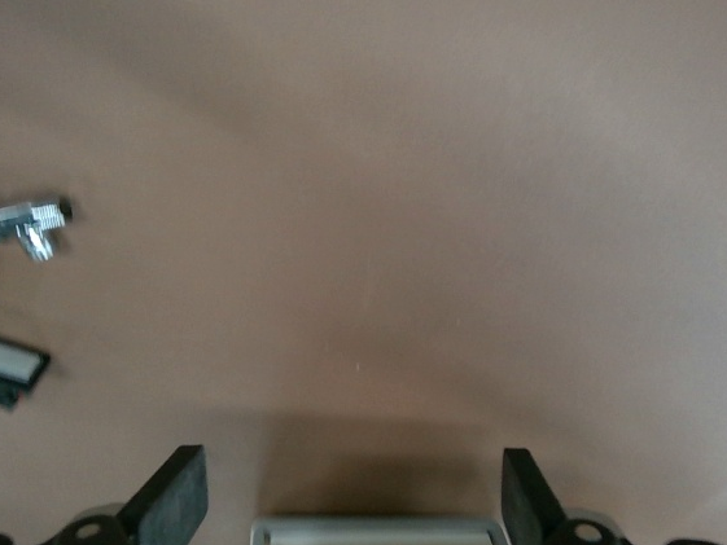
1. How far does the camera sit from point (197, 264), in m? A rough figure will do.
0.38 meters.
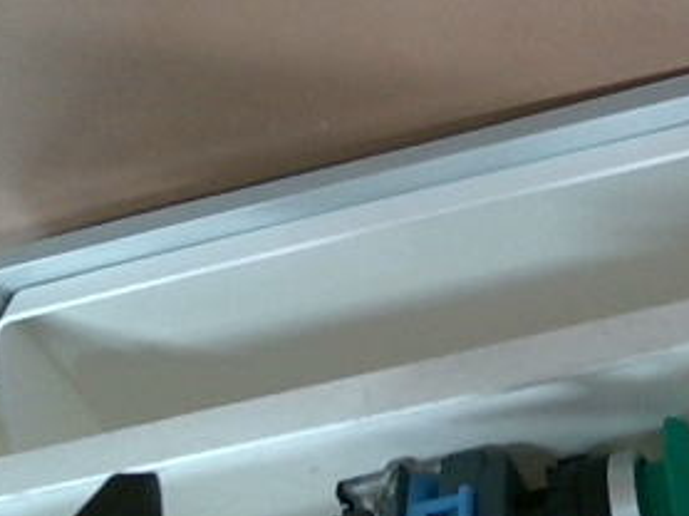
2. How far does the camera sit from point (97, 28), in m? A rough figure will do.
0.25 meters.
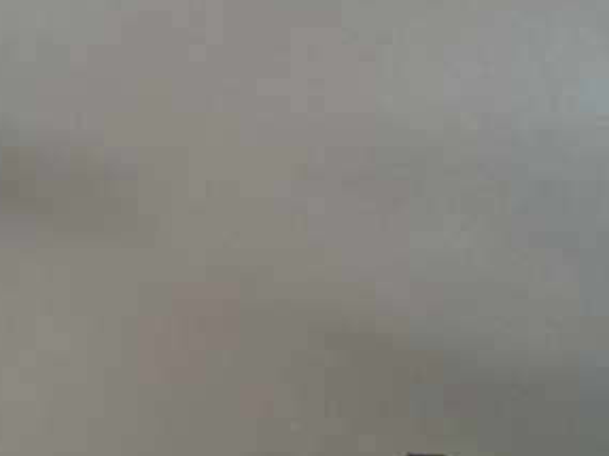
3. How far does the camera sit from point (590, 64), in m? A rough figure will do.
0.34 meters.
